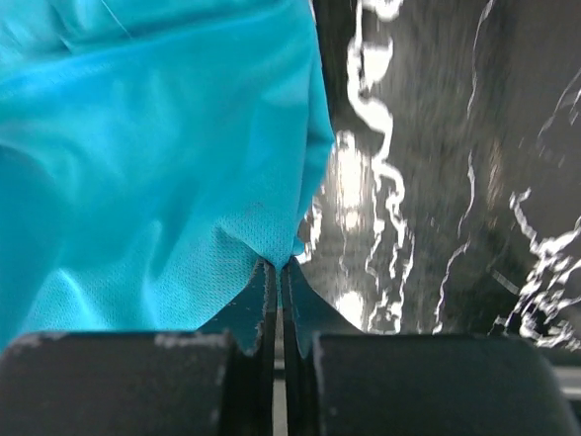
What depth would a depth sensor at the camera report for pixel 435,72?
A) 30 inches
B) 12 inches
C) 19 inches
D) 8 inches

D

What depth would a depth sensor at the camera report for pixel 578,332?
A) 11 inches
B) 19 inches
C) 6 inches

A

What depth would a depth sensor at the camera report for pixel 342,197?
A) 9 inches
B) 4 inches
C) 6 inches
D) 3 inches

A

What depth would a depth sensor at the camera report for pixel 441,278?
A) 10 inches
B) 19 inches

A

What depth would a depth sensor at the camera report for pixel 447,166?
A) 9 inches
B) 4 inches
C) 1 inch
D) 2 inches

A

